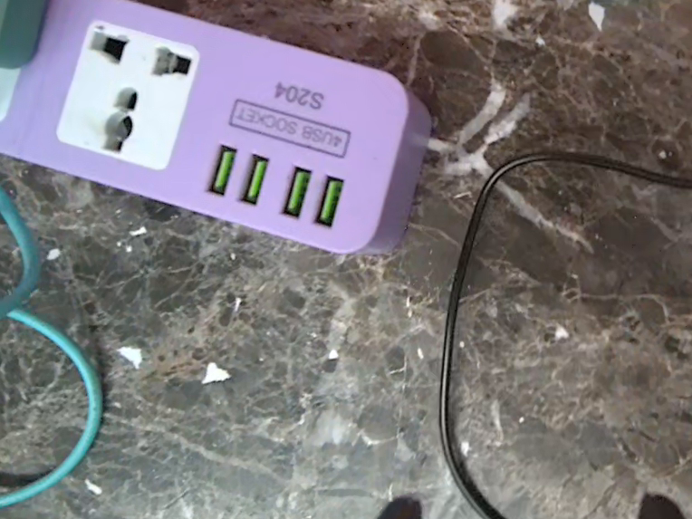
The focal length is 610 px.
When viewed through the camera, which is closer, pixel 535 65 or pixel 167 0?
pixel 535 65

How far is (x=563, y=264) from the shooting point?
0.605 feet

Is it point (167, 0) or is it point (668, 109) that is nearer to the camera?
point (668, 109)

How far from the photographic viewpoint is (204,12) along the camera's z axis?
0.22 meters

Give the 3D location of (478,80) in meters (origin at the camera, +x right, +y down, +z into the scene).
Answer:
(0.043, -0.054, 0.190)

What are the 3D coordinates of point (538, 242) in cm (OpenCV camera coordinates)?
(6.1, -0.5, 18.7)

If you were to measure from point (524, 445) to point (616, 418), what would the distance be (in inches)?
1.17

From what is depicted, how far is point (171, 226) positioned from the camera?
0.23m

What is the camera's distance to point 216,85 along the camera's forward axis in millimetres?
184

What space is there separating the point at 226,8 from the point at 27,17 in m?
0.05

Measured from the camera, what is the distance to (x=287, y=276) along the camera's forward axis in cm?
21.3

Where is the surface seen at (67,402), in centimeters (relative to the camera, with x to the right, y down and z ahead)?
(-8.4, 4.1, 23.8)

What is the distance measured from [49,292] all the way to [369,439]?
0.378 ft

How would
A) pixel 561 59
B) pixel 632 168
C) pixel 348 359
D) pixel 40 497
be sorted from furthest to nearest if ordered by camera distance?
pixel 40 497
pixel 348 359
pixel 561 59
pixel 632 168

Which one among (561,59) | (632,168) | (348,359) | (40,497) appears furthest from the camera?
(40,497)

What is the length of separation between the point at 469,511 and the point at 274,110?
12.8cm

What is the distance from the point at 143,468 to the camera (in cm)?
23.0

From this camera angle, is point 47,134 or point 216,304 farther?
point 216,304

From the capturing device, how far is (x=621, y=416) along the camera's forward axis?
181 millimetres

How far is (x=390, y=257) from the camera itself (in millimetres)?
202

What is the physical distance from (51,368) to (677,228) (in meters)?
0.21

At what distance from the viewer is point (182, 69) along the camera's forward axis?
187 millimetres

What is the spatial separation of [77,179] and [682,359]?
0.20 meters
